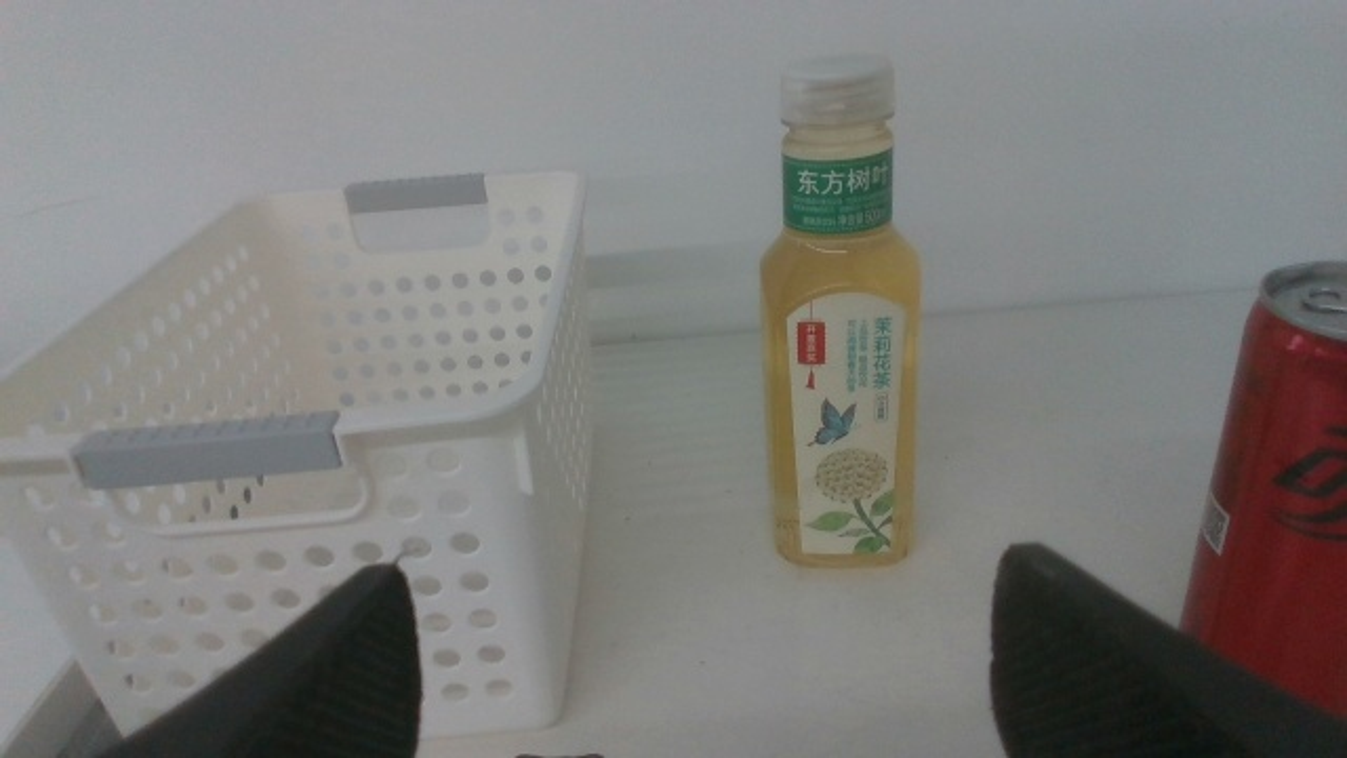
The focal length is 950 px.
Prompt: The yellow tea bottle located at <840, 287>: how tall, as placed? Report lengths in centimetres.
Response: 20.3 centimetres.

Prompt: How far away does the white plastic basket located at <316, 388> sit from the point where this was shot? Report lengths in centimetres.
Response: 52.3 centimetres.

